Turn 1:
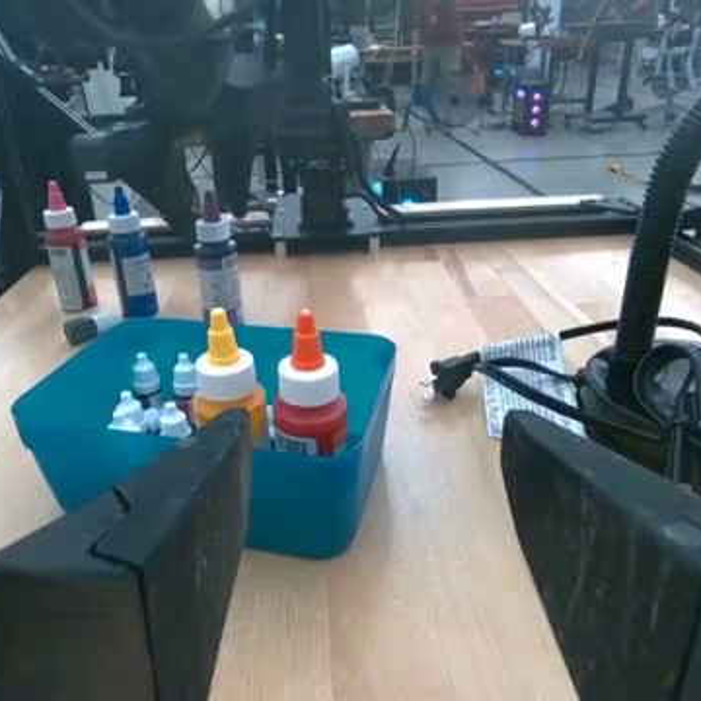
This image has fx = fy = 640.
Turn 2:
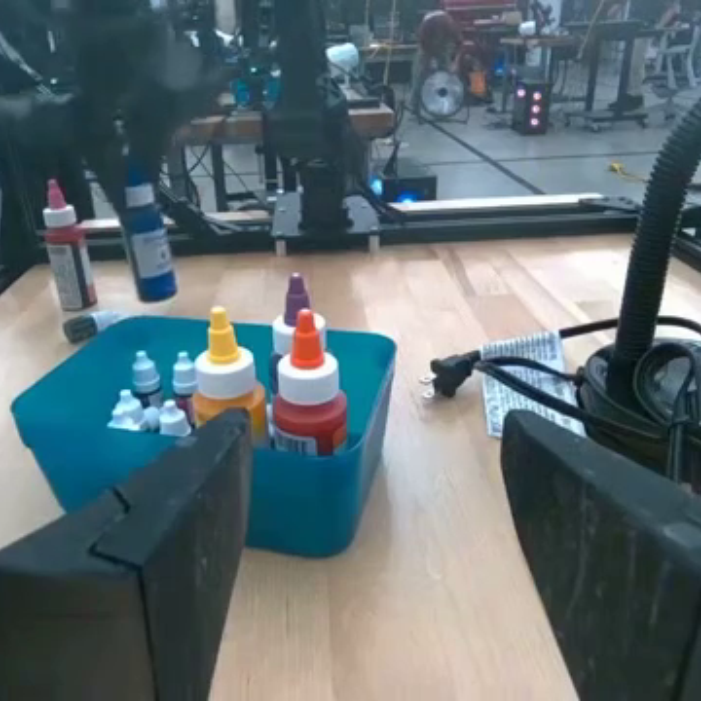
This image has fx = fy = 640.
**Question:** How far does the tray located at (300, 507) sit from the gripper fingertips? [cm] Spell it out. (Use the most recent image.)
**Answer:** Eighteen centimetres

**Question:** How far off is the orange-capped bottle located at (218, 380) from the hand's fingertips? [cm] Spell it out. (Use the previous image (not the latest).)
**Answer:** Eighteen centimetres

